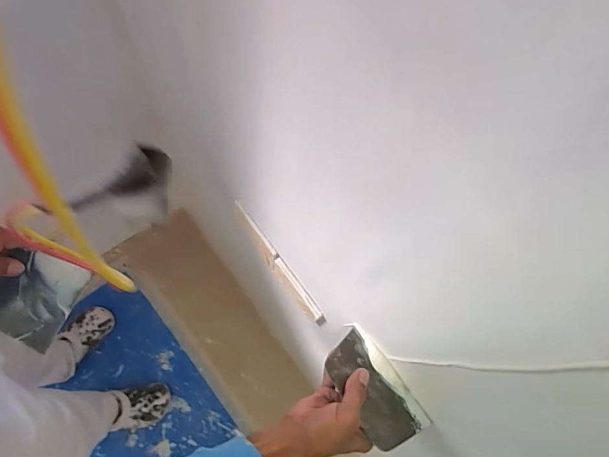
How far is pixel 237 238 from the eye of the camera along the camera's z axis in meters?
1.325

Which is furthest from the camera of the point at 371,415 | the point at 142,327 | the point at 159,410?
the point at 142,327

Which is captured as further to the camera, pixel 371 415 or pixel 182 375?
pixel 182 375

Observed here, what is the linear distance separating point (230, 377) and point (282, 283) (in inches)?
13.48

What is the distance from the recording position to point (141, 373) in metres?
1.193

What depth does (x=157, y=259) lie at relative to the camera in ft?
4.431

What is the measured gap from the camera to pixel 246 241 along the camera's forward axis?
4.330 ft

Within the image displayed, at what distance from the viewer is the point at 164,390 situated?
117.1cm

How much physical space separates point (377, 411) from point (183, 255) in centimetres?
101.8

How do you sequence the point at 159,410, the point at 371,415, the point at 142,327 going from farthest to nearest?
the point at 142,327 → the point at 159,410 → the point at 371,415

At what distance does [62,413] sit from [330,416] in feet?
1.809

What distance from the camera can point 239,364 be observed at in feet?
4.154

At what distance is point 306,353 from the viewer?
1247mm

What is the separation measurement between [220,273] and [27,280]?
85.9cm

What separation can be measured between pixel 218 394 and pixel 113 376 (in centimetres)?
33.3

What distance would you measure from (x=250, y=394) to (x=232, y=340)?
179 mm

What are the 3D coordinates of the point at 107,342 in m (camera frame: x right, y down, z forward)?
(-0.639, 0.370, 1.237)

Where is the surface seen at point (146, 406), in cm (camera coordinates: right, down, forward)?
(-47.4, 53.1, 113.8)

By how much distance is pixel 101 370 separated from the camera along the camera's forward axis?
1194mm

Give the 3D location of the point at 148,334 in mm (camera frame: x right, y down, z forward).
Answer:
(-509, 346, 1259)

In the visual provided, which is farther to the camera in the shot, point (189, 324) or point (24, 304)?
point (189, 324)

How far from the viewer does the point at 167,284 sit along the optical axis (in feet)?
4.385

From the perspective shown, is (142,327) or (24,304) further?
(142,327)
